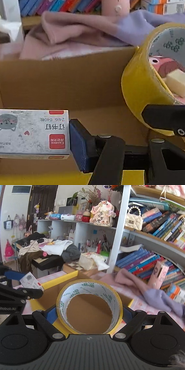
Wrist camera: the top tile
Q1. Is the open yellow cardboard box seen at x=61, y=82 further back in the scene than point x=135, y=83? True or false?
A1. true

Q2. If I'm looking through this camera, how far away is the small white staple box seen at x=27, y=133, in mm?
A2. Maybe 141 mm.

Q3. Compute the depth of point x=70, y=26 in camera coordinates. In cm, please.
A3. 58.9 cm.

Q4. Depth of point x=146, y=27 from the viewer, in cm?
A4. 61.4 cm from the camera.

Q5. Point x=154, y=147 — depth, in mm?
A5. Approximately 97 mm.

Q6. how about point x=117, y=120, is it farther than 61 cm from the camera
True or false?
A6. false

